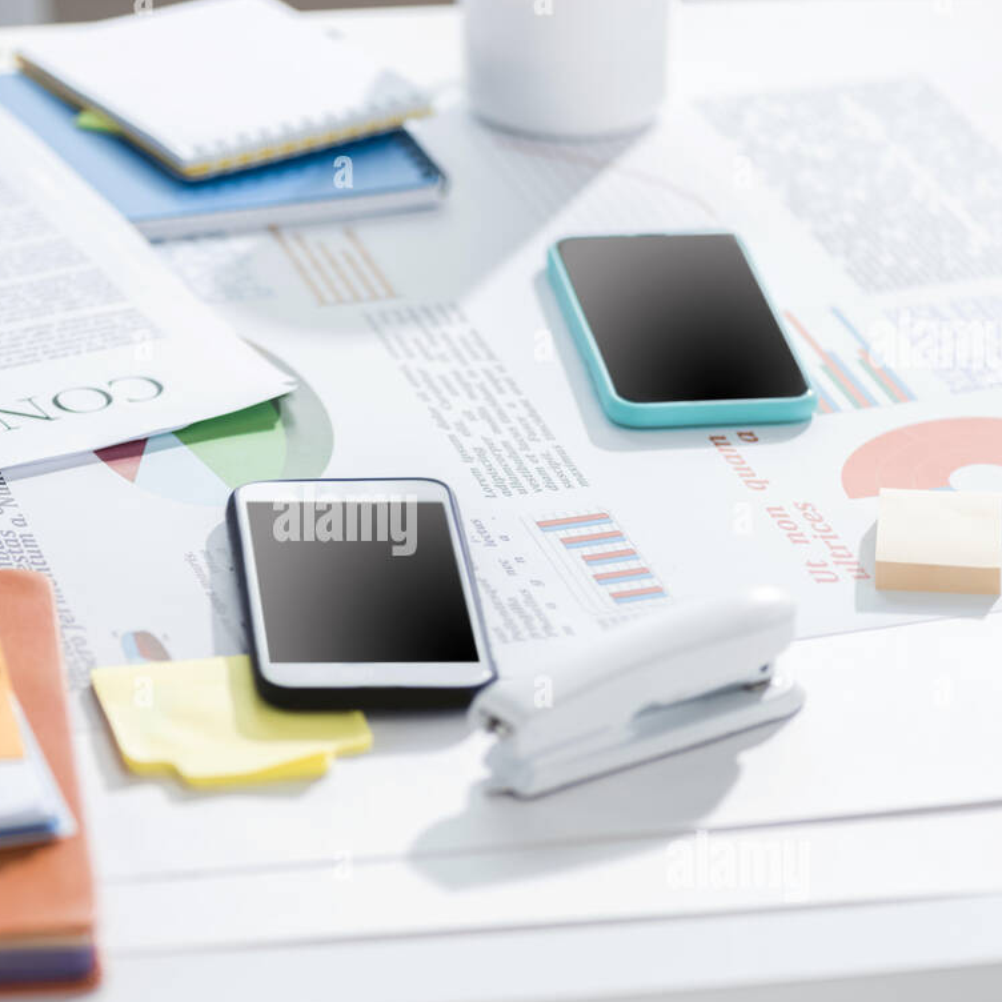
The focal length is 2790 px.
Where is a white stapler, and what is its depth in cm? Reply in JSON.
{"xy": [645, 694], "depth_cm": 76.8}
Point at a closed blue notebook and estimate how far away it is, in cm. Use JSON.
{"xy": [228, 193], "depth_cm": 107.8}
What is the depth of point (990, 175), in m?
1.100
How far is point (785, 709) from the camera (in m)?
0.792
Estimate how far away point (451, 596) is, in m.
0.818
